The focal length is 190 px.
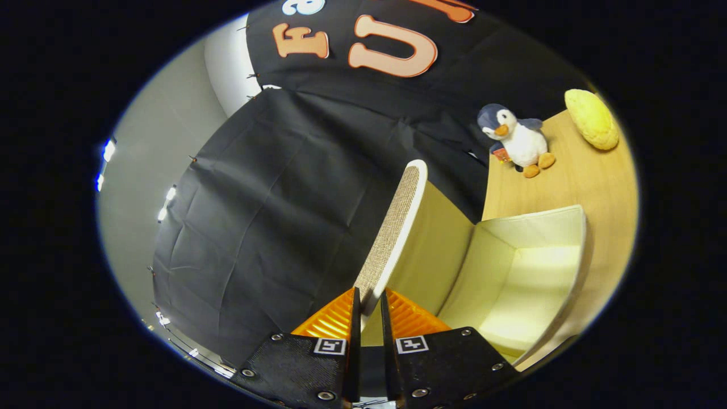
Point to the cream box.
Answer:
(559,250)

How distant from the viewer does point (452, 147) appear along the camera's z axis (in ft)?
2.646

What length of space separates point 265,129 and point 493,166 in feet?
3.753

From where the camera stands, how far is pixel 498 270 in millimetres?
266

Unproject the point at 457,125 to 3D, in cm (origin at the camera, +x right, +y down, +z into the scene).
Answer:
(40.5, -45.9, 71.1)

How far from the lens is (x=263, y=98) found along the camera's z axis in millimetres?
868

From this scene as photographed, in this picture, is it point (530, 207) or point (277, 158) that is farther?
point (277, 158)

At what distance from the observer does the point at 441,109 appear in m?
0.664

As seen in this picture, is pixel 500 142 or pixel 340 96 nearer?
pixel 500 142

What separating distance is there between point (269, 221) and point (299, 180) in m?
0.263

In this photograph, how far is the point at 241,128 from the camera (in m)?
0.835

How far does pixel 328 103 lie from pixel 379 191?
608mm

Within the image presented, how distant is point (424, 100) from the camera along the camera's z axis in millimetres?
644

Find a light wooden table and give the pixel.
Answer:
(568, 181)

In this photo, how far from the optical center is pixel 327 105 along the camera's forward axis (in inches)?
32.07

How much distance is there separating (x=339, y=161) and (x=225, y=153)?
2.321 ft

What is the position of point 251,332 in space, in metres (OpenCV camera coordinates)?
(-0.625, 0.724, 0.622)

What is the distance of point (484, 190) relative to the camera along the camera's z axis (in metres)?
0.833

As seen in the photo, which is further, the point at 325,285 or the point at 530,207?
the point at 325,285

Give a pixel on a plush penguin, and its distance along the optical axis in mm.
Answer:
(517, 139), 314 mm

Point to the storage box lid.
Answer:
[393, 229]
